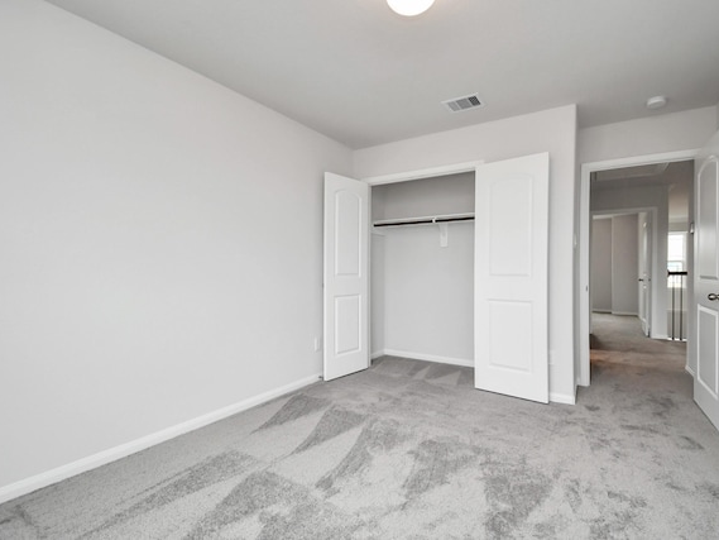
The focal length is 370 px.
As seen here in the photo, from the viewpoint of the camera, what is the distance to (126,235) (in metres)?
2.32

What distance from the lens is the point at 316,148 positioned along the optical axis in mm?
3806

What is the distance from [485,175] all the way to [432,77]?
3.40 feet

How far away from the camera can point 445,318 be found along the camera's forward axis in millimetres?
4403

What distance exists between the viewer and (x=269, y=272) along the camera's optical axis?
10.7 ft

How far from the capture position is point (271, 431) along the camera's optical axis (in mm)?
2575

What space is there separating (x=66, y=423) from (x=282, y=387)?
1.60 meters

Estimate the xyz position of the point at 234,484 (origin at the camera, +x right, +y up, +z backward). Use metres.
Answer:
(-0.66, -1.13, -1.94)

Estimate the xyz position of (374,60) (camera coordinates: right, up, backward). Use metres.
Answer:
(0.10, 1.42, -2.48)

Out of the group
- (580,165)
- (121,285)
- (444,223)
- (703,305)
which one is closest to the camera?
(121,285)

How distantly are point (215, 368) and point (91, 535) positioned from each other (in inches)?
50.2

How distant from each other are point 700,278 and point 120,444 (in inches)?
170

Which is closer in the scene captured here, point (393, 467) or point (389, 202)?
point (393, 467)

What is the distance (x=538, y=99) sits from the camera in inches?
117

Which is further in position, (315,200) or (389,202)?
(389,202)

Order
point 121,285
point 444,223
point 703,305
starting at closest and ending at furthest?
1. point 121,285
2. point 703,305
3. point 444,223

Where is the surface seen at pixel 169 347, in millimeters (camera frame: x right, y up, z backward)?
(-1293, -527, -2538)

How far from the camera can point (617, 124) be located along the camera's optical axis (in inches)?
135

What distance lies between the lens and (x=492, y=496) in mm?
1802

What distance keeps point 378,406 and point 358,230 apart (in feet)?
6.13

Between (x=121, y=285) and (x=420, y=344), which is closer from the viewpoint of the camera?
(x=121, y=285)

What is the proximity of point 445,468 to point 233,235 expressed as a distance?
87.7 inches

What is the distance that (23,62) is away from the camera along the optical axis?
6.33 ft
